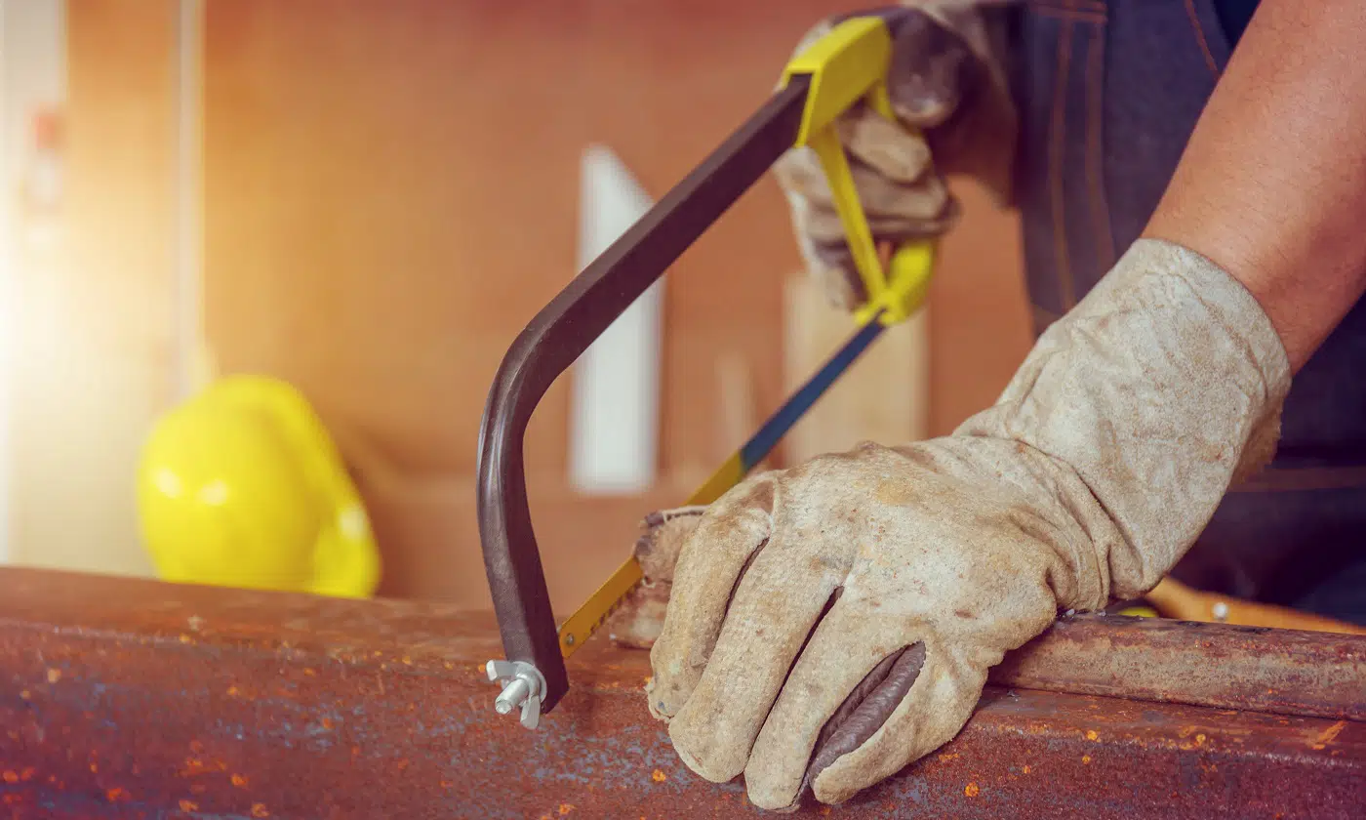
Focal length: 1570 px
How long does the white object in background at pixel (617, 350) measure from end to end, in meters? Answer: 0.32
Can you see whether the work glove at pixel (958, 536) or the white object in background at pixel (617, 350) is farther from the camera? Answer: white object in background
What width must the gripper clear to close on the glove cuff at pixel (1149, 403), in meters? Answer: 0.12
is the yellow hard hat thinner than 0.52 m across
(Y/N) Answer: Y
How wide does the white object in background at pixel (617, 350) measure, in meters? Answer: 0.07
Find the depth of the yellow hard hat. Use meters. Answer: 1.29
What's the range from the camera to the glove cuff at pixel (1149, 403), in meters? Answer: 0.53
